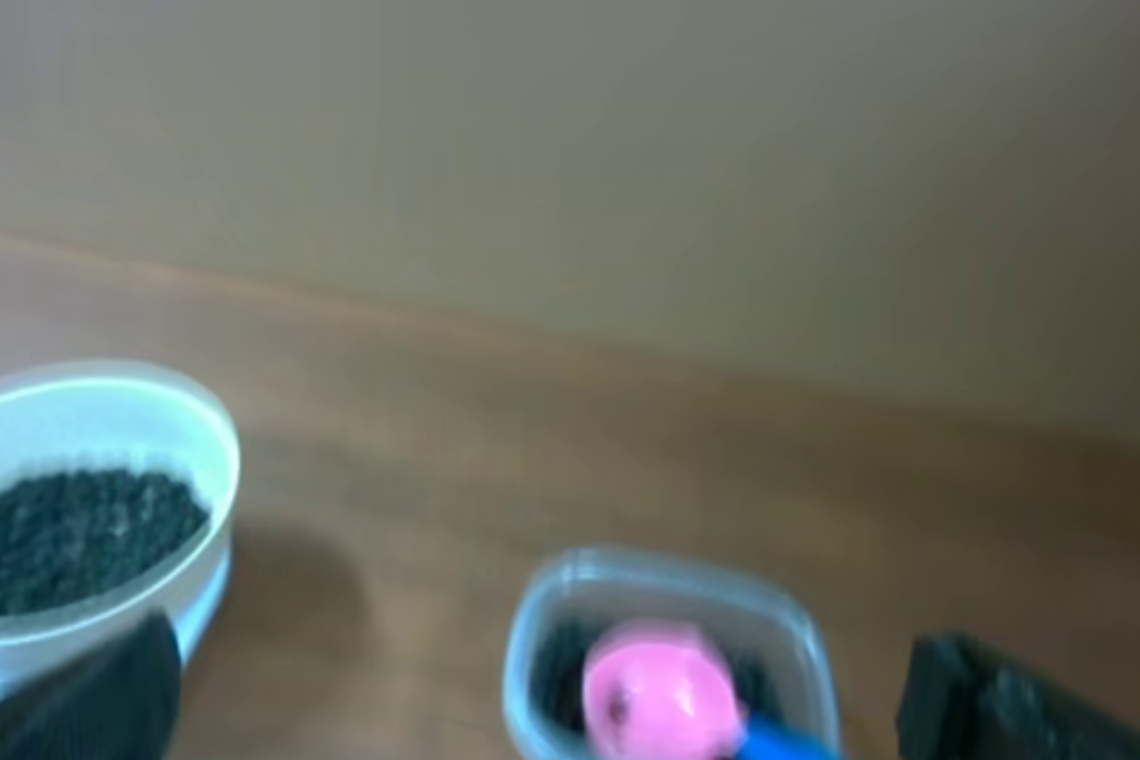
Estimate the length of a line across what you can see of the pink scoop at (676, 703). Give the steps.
Actual size: about 7.5 cm
Edge pixels: (583, 703), (737, 703)
Size in pixels = 737 - 583 = 154 px
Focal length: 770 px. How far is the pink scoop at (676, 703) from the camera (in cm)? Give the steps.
Distance from the camera = focal length * actual size / size in pixels = 770 * 7.5 / 154 = 37.5 cm
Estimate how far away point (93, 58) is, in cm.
58.8
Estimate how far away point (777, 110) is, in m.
0.539
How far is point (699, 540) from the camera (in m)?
0.534
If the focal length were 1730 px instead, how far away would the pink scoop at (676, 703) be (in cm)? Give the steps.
Distance from the camera = focal length * actual size / size in pixels = 1730 * 7.5 / 154 = 84.3 cm
